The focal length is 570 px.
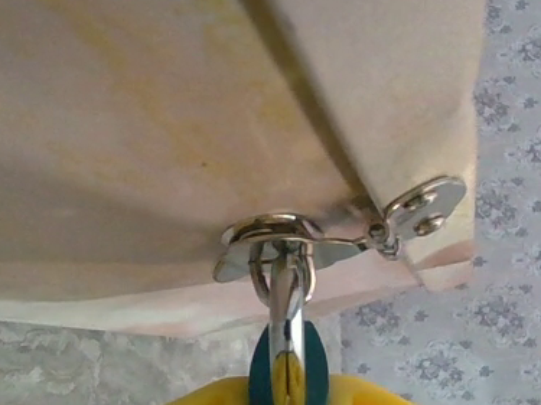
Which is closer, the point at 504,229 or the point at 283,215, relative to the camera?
the point at 283,215

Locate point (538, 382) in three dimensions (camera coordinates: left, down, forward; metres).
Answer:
(-0.268, 0.180, 0.564)

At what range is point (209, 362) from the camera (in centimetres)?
29.9

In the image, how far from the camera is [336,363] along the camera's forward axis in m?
0.604

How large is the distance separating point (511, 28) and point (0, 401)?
63.9cm

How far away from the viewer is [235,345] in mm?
334

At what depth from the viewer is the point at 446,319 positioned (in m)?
0.600

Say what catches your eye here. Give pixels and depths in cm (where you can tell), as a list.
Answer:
- metal clasp (270, 242): 8.5 cm
- padlock (287, 368): 7.4 cm
- pink book (100, 39)

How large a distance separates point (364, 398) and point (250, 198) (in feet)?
0.110

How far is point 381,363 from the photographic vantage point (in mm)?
611

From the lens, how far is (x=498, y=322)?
585 mm

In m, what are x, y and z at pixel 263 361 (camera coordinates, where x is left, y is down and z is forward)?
(0.001, 0.022, 0.079)

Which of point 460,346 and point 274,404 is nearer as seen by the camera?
point 274,404

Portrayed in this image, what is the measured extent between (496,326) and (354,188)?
0.566m

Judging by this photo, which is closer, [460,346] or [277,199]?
[277,199]

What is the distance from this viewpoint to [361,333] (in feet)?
2.044

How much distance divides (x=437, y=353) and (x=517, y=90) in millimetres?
300

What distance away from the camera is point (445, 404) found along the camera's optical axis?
0.585 metres
